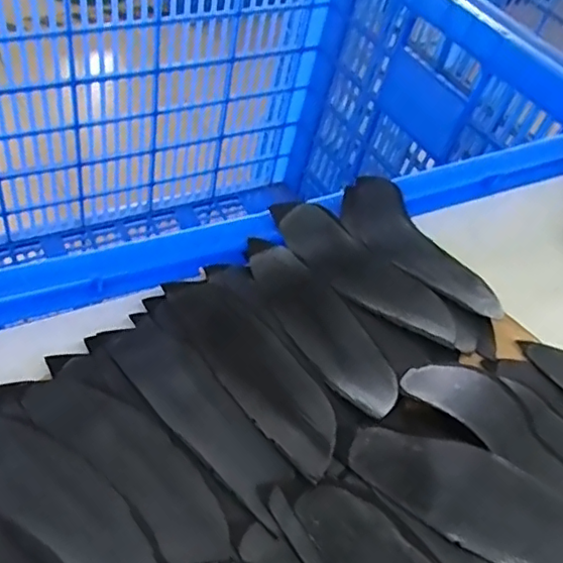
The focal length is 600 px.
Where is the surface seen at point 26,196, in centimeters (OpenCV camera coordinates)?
(-36.3, -12.2, 82.9)

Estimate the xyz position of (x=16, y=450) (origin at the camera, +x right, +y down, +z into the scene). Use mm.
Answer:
(-134, 86, 288)

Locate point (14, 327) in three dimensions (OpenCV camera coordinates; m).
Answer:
(-0.164, 0.028, 0.352)

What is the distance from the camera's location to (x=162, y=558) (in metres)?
0.266

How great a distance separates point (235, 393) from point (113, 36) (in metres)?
0.590

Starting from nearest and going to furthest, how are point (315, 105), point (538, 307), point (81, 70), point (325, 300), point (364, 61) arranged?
point (325, 300)
point (538, 307)
point (81, 70)
point (364, 61)
point (315, 105)

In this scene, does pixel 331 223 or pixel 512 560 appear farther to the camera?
pixel 331 223

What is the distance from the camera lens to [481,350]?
38.7 cm

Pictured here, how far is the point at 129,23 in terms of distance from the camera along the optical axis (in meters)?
0.749

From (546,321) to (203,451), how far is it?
25.5 centimetres

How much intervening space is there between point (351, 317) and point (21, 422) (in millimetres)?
206

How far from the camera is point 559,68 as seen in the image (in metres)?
0.635

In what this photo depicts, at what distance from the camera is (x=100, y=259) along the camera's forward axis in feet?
1.184

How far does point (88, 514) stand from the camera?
27.4cm

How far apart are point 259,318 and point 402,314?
0.091 meters

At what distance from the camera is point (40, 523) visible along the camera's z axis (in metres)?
0.268

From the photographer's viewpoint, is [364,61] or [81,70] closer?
[81,70]

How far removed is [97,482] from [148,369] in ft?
0.231

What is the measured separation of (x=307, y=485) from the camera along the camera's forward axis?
303 millimetres

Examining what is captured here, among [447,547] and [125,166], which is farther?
[125,166]

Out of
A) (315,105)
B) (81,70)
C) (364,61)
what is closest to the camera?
(81,70)

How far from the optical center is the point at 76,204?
88.8 cm

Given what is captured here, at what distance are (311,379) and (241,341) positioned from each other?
1.82 inches
